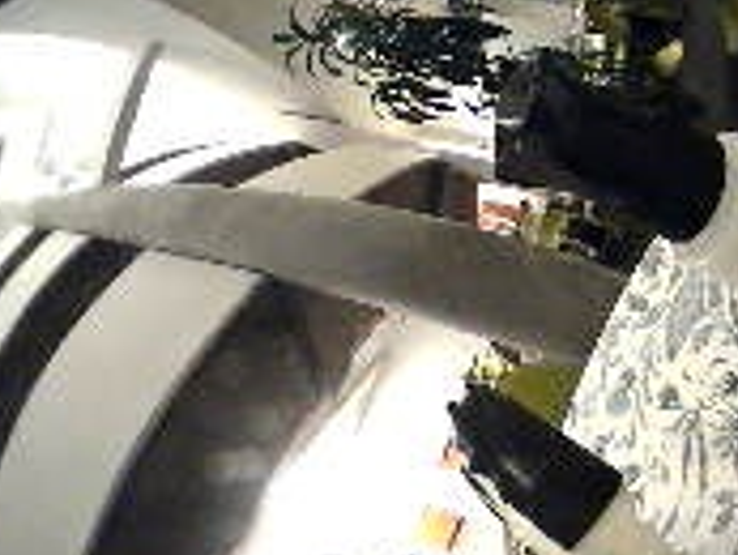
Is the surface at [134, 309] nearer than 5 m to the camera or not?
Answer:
Yes.
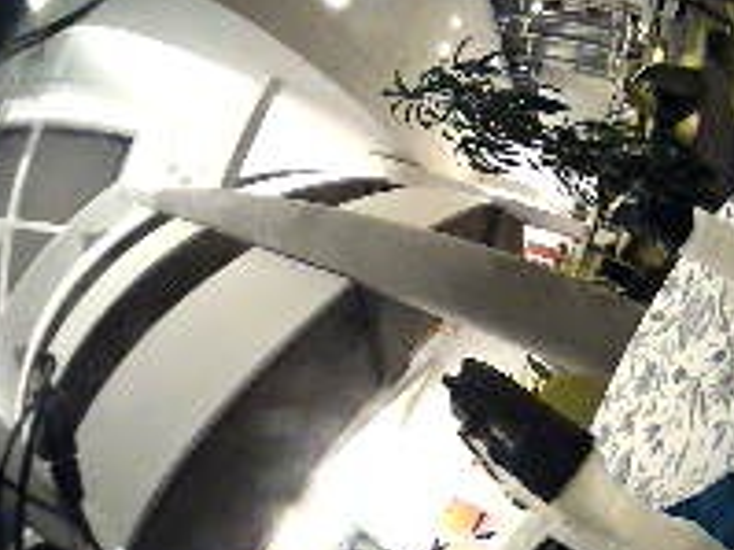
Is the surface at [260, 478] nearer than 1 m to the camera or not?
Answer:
No.
